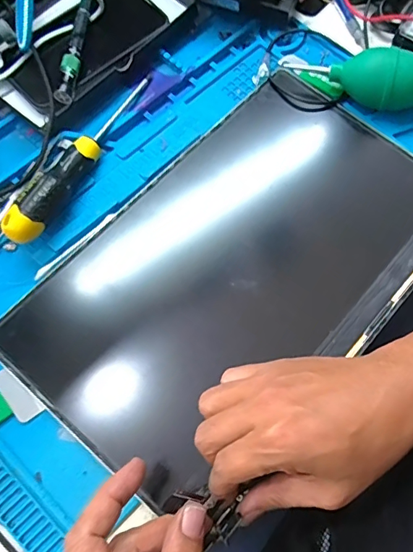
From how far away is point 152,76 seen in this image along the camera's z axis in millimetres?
461

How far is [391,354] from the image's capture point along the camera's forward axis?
0.26 meters

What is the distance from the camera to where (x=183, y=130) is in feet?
1.38

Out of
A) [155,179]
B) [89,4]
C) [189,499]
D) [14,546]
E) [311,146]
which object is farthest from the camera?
[311,146]

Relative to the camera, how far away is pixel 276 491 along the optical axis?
26.6 cm

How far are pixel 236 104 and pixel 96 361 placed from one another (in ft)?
3.04

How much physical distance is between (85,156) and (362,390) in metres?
0.29

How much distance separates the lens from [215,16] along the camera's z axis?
0.48m

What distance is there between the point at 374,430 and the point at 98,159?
1.058 feet

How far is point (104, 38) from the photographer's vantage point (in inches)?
18.02

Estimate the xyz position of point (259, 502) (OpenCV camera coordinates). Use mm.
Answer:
(35, 145, 271)

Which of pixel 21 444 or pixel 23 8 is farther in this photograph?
pixel 23 8

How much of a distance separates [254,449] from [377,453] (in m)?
0.07

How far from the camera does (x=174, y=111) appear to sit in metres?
0.43

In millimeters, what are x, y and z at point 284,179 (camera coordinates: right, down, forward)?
(202, -233, 1102)

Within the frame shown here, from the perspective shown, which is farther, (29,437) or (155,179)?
(155,179)

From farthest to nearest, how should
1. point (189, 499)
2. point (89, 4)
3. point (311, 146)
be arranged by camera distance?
point (311, 146) > point (89, 4) > point (189, 499)

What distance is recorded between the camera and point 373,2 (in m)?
0.47

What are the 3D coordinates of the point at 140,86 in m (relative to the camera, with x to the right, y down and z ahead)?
(-0.056, -0.175, 0.448)

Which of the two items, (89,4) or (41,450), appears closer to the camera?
(41,450)

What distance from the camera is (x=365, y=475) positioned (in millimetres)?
233

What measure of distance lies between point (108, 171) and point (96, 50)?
122 mm

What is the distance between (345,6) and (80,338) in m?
0.96
